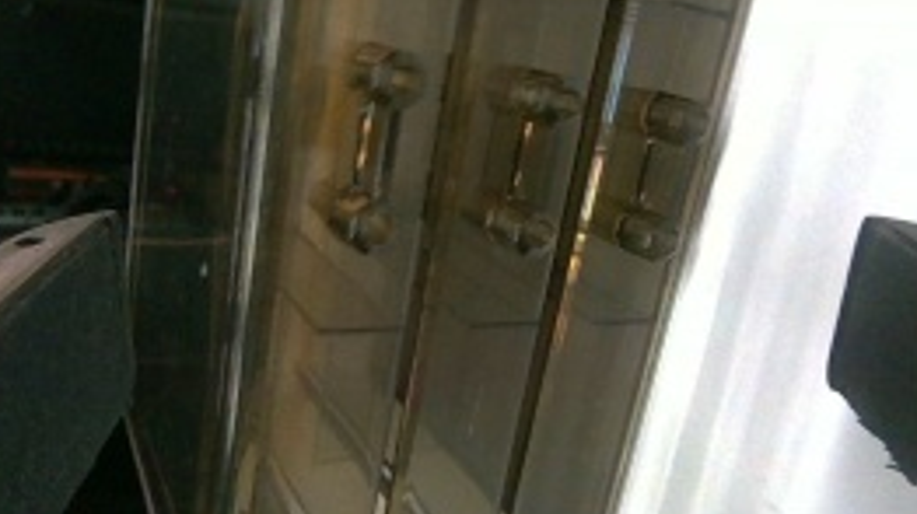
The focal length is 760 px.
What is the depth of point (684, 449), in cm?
18.0
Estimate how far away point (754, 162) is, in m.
0.164
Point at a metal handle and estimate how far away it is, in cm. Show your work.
Pixel: (386, 78)
Opposite edges: (350, 246), (393, 51)
Apparent size = sqrt((393 - 350)^2 + (246 - 51)^2) = 200 px
Actual size: about 3.6 cm
Distance from the camera = focal length * actual size / apparent size = 760 * 3.6 / 200 = 13.7 cm
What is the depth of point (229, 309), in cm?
13.6
